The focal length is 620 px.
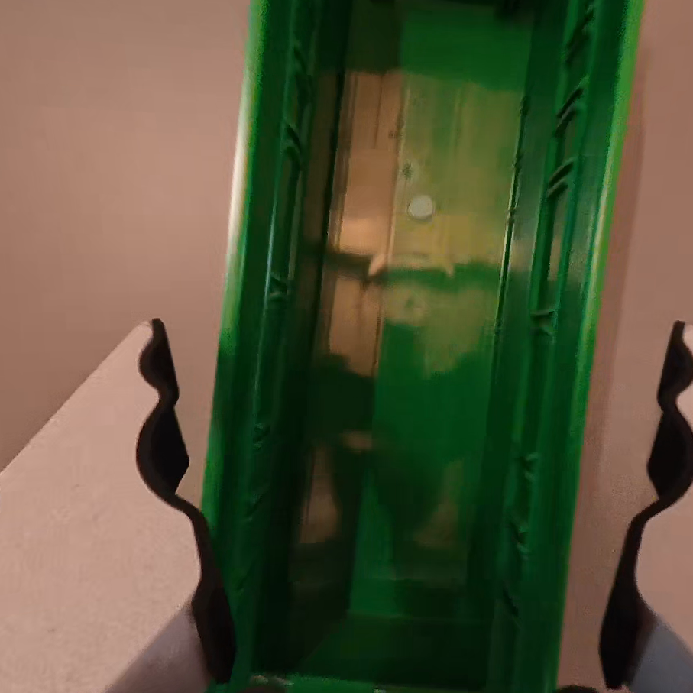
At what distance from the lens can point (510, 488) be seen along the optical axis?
21.2cm

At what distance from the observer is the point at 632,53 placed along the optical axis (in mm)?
159

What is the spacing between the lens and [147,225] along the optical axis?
0.907ft

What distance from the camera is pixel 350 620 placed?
0.865 ft

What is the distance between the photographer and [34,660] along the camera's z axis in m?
0.07

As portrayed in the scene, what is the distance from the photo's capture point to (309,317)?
0.25 meters

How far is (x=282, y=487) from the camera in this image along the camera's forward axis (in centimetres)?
24.0

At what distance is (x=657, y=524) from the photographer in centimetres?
7.4

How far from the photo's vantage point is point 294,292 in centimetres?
21.9
